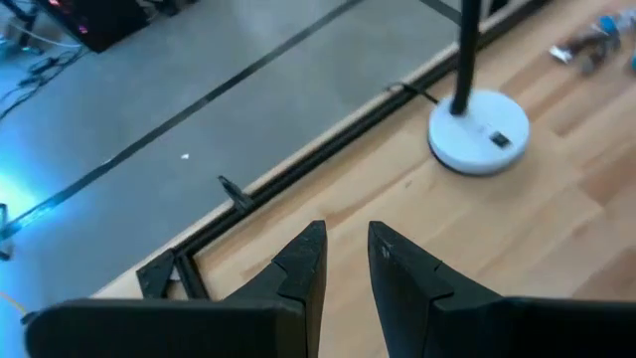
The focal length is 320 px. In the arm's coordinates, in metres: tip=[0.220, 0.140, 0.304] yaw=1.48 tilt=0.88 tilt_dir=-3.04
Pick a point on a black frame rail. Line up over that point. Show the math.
Black frame rail: pixel (175, 259)
Going straight down, the gripper lands at: (391, 326)
Error right in the picture ≈ -0.295 m
Error up in the picture ≈ 0.092 m
Picture right, in the arm's axes = (cos(yaw), sin(yaw)) = (cos(1.48), sin(1.48)) = (0.091, 0.996)
Picture up, in the arm's axes = (-sin(yaw), cos(yaw)) = (-0.996, 0.091)
Move = error right × picture right + error up × picture up = -0.295 × (0.091, 0.996) + 0.092 × (-0.996, 0.091) = (-0.118, -0.285) m
New position = tip + move = (0.220, 0.140) + (-0.118, -0.285) = (0.102, -0.145) m
Length of the move = √((-0.118)² + (-0.285)²) = 0.308 m
Lined up before the move (within 0.02 m)? 0.308 ≥ 0.02, so no
